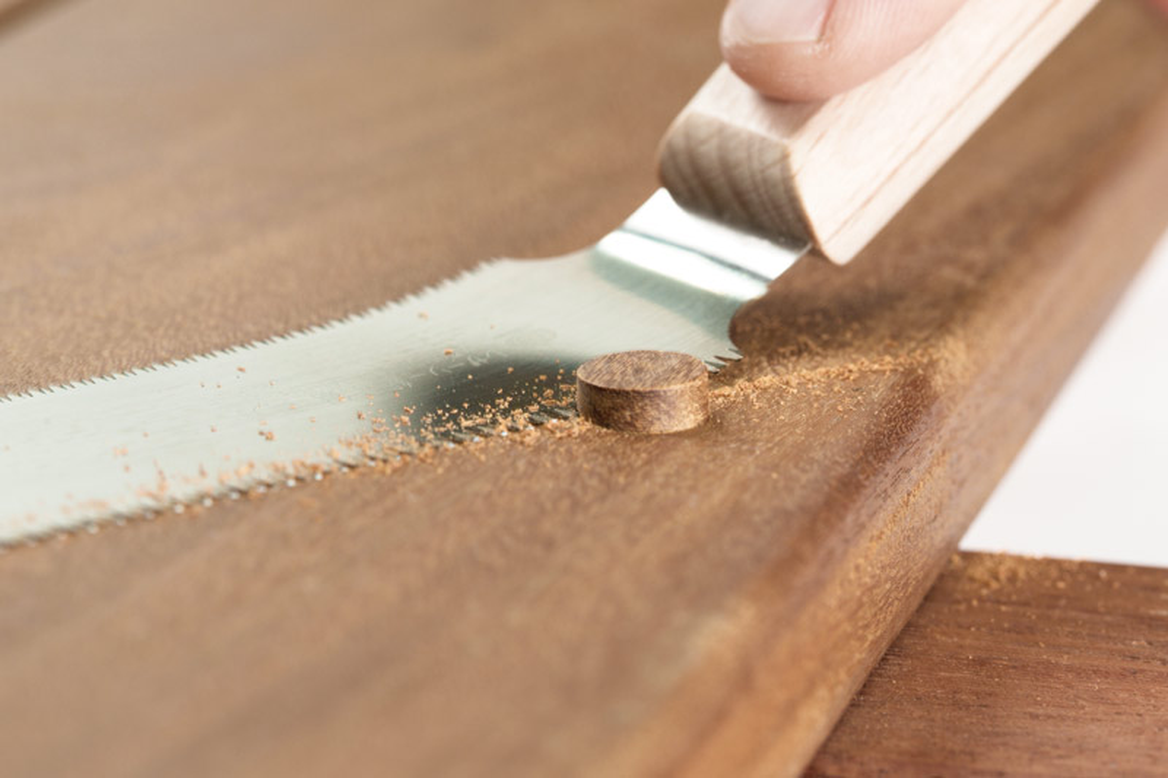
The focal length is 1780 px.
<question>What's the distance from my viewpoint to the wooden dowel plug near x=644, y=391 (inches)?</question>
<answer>I'd say 6.1 in.</answer>
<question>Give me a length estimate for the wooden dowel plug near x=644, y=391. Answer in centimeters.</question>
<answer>I'd put the wooden dowel plug near x=644, y=391 at 1.1 cm.</answer>
